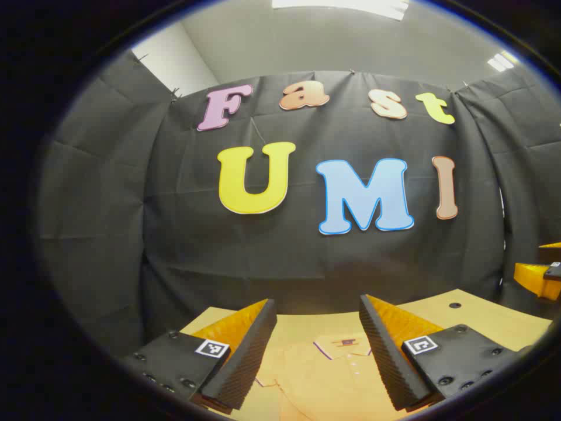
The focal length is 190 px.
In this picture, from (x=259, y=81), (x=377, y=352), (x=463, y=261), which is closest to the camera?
(x=377, y=352)

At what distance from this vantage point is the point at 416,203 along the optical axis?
61.0 centimetres

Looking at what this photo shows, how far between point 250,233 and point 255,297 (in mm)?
303

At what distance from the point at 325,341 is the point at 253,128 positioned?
3.306ft

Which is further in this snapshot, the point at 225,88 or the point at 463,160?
the point at 225,88

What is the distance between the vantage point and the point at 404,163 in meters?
0.631

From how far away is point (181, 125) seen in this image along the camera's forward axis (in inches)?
35.38

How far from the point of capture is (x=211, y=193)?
2.599 ft

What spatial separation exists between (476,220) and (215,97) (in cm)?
159.5

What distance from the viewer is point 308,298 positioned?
25.81 inches

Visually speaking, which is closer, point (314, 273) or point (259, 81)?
point (314, 273)

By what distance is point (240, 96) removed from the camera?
85.7cm

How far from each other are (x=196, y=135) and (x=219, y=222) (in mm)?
554

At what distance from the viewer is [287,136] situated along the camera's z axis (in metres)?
0.752

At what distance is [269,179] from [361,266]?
532 mm

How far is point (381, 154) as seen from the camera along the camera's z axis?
2.160ft

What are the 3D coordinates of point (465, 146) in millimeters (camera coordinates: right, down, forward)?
(882, -386, 521)

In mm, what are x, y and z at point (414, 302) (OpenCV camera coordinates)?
(569, 472, 573)

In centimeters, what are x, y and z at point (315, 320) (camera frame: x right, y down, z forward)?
(11.5, 49.2, 60.7)

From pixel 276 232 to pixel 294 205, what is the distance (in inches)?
5.36

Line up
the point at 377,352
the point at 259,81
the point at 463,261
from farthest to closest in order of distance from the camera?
the point at 259,81
the point at 463,261
the point at 377,352

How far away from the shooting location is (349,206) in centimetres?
65.9

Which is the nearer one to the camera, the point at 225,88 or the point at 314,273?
the point at 314,273
